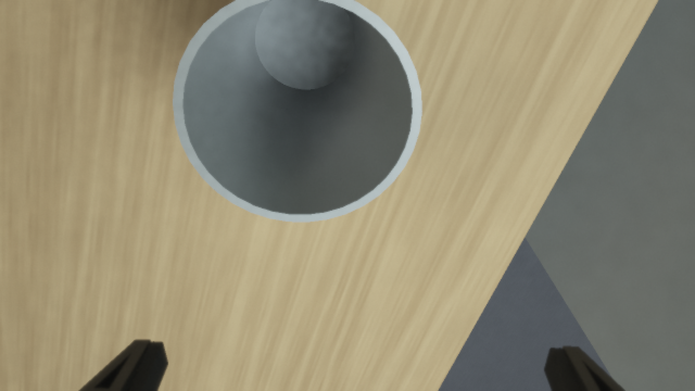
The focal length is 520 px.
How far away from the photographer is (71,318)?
1.089 feet

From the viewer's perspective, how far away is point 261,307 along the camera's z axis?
1.102 feet

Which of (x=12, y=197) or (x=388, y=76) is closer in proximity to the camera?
(x=388, y=76)

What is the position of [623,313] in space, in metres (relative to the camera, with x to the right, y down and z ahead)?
(0.368, 0.157, 0.697)

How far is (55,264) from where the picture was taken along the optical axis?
31.1cm

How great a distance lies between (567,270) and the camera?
83.3 centimetres

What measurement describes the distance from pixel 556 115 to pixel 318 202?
0.532 feet

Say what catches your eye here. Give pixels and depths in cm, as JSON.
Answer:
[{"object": "cup", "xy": [297, 106], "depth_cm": 24.6}]

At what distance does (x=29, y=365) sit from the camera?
35.0 cm

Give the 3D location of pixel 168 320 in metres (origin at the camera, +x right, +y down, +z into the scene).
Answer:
(-0.115, 0.081, 0.337)

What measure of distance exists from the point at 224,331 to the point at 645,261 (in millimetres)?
579

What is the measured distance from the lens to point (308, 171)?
0.202 metres

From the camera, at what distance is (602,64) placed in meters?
0.269

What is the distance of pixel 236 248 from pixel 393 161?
16.6 centimetres

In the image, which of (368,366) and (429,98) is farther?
(368,366)

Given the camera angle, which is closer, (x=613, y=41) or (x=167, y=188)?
(x=613, y=41)

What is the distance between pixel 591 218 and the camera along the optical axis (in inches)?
31.78

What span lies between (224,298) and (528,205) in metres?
0.195
